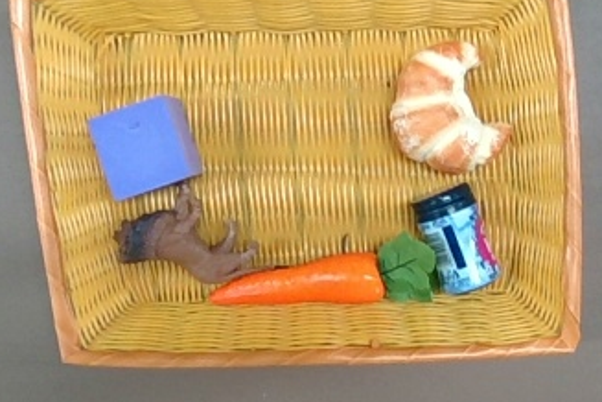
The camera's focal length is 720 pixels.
[request] Thinking about the actual objects, which is larger, the purple cube near (146, 146) or the yellow basket near (280, 58)?
[reply] the yellow basket
[request] Looking at the picture, would you say the purple cube near (146, 146) is left or right of the yellow basket near (280, 58)?
[reply] left
[request] If the robot picked up the purple cube near (146, 146), which way would it have to carry it in the image to reach the yellow basket near (280, 58), down or up?
[reply] up
[request] Without touching the camera, which way should the small brown figurine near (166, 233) be moved sideways so that it's centred horizontally in the frame?
[reply] right
